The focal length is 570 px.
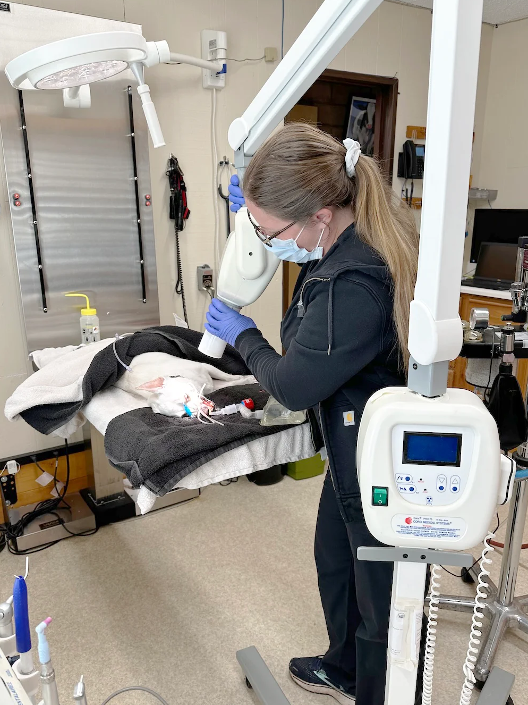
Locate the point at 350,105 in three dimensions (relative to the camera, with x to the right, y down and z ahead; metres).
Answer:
(0.54, -1.54, 3.61)

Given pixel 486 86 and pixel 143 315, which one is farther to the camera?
pixel 486 86

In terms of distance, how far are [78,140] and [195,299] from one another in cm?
92

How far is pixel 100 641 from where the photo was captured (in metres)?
1.86

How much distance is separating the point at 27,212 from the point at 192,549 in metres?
1.55

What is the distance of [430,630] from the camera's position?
97cm

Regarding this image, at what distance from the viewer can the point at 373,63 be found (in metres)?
3.38

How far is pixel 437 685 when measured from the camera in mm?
1707

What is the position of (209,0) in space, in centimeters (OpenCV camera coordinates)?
(-26, -164, 272)

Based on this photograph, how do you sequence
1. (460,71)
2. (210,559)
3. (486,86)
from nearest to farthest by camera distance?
(460,71)
(210,559)
(486,86)

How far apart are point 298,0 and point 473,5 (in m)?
2.80

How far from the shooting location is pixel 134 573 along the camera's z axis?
2.21 m

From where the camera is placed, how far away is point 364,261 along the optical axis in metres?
1.10

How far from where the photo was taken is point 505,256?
3653mm

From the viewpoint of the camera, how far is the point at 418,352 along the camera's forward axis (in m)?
0.72

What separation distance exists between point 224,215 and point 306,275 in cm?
179

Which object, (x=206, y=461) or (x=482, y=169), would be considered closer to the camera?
(x=206, y=461)

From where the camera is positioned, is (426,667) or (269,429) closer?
(426,667)

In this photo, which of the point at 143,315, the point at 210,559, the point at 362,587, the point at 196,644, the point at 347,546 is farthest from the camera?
the point at 143,315

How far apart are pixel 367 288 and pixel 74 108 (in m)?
1.86

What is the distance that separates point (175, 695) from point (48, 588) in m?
0.72

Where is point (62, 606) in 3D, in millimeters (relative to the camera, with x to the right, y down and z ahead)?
(-721, 911, 2025)

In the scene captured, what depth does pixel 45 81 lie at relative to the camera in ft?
4.57
